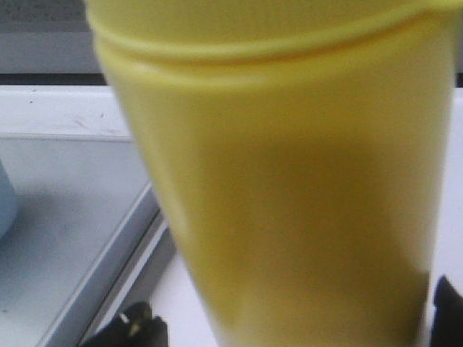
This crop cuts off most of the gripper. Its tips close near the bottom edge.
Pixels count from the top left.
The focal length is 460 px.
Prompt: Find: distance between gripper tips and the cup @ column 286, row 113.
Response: 0.068 meters.

